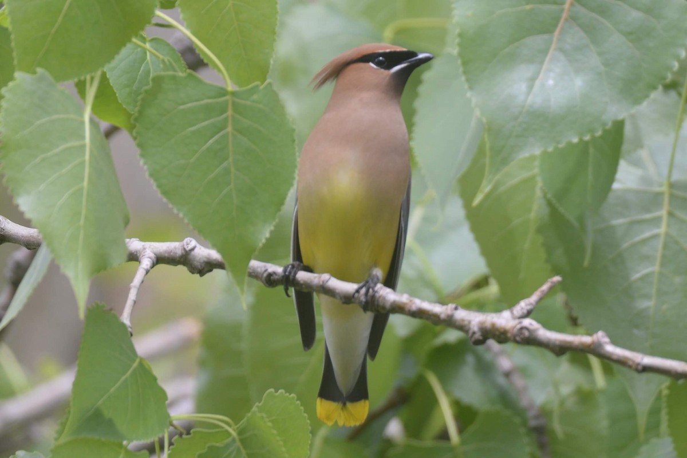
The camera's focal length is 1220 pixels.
Which is at a greater distance from the camera, pixel column 47, row 229 or pixel column 595, row 263?
pixel column 595, row 263
please estimate depth for the cedar waxwing at column 353, row 214
(Unit: inches) Round it. Digits only.
21
What's the camera depth reading for pixel column 526, row 12 (inches)? Round it. Digits only.
17
distance from camera to pixel column 257, row 222 (inches)? Round it. Digits only.
15
